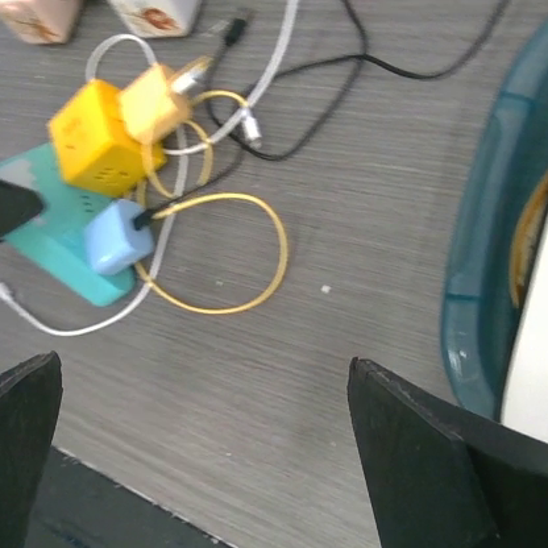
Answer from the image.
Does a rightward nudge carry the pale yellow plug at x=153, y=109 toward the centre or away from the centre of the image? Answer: toward the centre
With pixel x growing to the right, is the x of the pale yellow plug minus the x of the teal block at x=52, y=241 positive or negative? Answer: positive
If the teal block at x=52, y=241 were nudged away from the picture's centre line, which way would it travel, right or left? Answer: left
